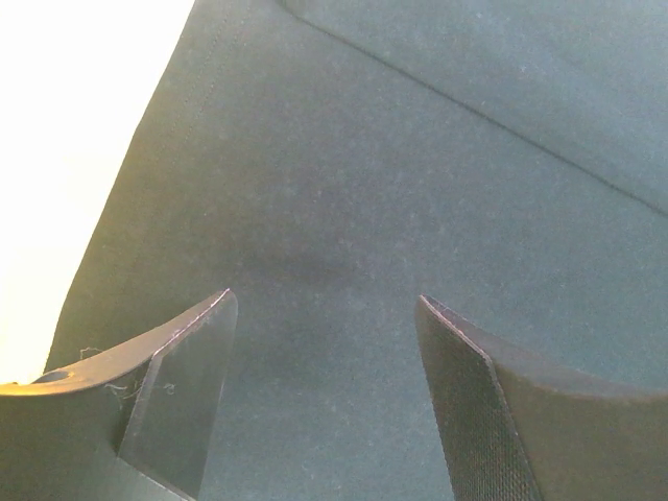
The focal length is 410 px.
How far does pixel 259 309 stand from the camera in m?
0.206

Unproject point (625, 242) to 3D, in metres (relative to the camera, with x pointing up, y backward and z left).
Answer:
(0.007, -0.227, -0.168)

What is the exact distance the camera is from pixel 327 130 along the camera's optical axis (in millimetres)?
194

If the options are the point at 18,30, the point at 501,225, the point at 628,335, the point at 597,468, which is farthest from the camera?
the point at 628,335

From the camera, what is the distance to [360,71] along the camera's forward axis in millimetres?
190

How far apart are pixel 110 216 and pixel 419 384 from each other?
18.0cm

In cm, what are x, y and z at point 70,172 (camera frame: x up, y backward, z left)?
(3.7, -18.2, 11.5)

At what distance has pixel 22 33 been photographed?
0.556ft

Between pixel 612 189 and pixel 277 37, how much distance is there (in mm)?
191

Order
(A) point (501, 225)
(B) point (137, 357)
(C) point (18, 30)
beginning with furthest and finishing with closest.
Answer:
(A) point (501, 225) > (C) point (18, 30) > (B) point (137, 357)

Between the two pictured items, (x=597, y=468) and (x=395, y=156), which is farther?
(x=395, y=156)

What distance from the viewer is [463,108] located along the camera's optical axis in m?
0.200

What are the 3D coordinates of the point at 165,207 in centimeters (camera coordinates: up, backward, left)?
(2.2, -19.0, 7.5)

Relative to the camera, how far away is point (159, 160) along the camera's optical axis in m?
0.186

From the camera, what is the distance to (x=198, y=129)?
0.610 feet

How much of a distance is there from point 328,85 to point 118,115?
95mm

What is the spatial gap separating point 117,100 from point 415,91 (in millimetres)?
137

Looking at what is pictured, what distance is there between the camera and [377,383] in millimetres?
223

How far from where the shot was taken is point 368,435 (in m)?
0.229

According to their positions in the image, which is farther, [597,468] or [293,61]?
[293,61]

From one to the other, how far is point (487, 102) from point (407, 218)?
6.9 centimetres

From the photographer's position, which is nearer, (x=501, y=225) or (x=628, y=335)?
(x=501, y=225)

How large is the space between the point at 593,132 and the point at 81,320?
0.899 feet
